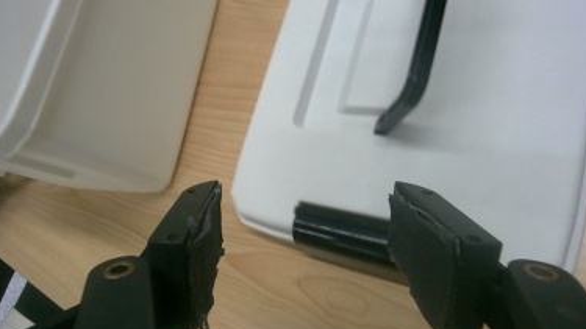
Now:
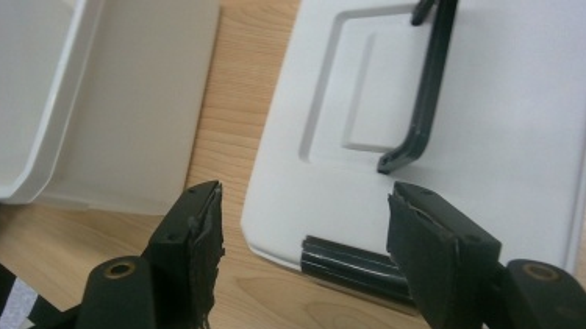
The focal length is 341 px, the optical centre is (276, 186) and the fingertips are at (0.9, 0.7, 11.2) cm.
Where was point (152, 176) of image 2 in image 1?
[144, 147]
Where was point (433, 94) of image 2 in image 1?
[433, 35]
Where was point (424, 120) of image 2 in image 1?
[422, 64]
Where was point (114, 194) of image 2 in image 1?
[104, 160]
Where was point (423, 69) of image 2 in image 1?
[422, 15]
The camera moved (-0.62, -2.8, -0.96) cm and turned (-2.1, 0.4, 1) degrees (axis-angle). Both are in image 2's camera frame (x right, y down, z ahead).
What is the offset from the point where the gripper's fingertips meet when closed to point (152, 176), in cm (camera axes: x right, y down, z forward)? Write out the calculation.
Match in image 1: (144, 147)
Lens distortion: small
Without the rotation = (144, 147) rotated by (2.1, -0.4, -1) degrees = (140, 137)
Shift in y = 137 - 176 = -39 px
Pixels from centre = 137 - 186 = -49 px
Depth = (focal length · move down - pixels from centre · move ahead) / shift = (341 · (-2.8) - (-49) · (-0.96)) / (-39) = (-954.8 - 47.04) / (-39) = -1001.84 / (-39) = 25.7 cm
Right of the camera = (x - centre x) · depth / focal length = (152 - 276) · 25.7 / 341 = -9.3 cm
Down from the camera = (y - centre y) · depth / focal length = (176 - 186) · 25.7 / 341 = -0.8 cm
From the fingertips = (right, down, depth) - fingertips = (-9.3, -0.8, 25.7) - (0.9, 0.7, 11.2) = (-10.2, -1.5, 14.5) cm
If I closed now, would that point be between the fingertips? no
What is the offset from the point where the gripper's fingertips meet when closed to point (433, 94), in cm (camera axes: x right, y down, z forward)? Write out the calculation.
Match in image 1: (433, 35)
Lens distortion: small
Without the rotation = (433, 35) rotated by (2.1, -0.4, -1) degrees = (430, 18)
Shift in y = 18 - 94 = -76 px
Pixels from centre = 18 - 186 = -168 px
Depth = (focal length · move down - pixels from centre · move ahead) / shift = (341 · (-2.8) - (-168) · (-0.96)) / (-76) = (-954.8 - 161.28) / (-76) = -1116.08 / (-76) = 14.7 cm
Right of the camera = (x - centre x) · depth / focal length = (433 - 276) · 14.7 / 341 = 6.8 cm
Down from the camera = (y - centre y) · depth / focal length = (94 - 186) · 14.7 / 341 = -4.0 cm
From the fingertips = (right, down, depth) - fingertips = (6.8, -4.0, 14.7) - (0.9, 0.7, 11.2) = (5.9, -4.7, 3.5) cm
If I closed now, would that point be between the fingertips? no
